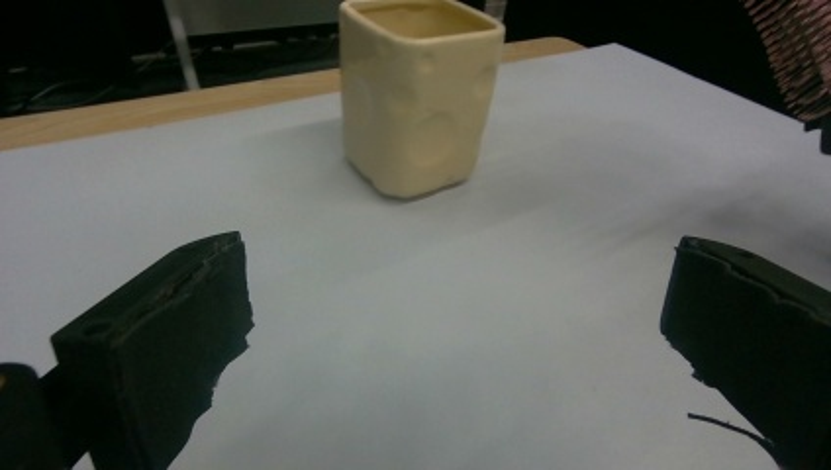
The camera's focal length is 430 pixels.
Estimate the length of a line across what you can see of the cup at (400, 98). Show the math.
Real size ≈ 9.8 cm
Opposite edges: (342, 98), (490, 98)
Size in the image = 490 - 342 = 148 px
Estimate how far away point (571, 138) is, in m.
0.388
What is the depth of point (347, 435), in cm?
18.0
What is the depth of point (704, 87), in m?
0.518
